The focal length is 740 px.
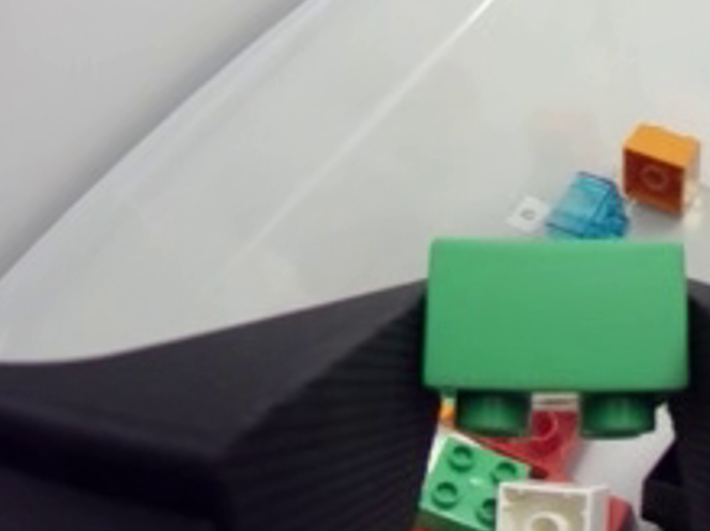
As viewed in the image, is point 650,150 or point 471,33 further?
point 650,150

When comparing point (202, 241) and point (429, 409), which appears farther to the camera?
point (202, 241)

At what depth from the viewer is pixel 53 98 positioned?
0.459 meters

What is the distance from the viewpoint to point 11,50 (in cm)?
42.3

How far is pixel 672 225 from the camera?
314 millimetres

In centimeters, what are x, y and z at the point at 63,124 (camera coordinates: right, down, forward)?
(-20.4, -8.4, 47.3)

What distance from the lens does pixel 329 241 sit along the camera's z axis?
237 mm

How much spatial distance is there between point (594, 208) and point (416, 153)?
9.7 cm

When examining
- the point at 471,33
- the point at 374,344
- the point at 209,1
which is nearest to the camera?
the point at 374,344

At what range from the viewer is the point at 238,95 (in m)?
0.196

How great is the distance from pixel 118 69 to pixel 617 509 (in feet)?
1.347

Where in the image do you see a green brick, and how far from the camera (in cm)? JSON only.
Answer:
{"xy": [556, 322], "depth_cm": 8.5}

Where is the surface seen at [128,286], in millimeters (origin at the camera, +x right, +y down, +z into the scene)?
(-63, 8, 196)

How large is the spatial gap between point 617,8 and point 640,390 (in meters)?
0.242

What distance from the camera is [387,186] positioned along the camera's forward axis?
244 mm

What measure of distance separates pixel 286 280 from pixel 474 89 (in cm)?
9.4

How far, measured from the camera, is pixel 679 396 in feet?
0.276

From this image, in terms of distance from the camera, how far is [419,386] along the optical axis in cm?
9.0
